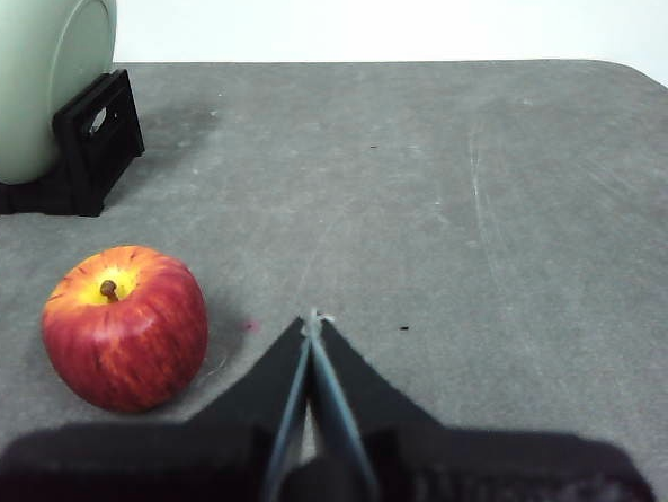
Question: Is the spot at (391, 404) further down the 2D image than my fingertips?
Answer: yes

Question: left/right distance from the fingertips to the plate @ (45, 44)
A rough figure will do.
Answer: 168 millimeters to the left

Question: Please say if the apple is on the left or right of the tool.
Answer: left

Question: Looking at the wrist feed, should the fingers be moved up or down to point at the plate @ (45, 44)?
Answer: up

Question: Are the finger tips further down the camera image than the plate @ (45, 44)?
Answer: yes

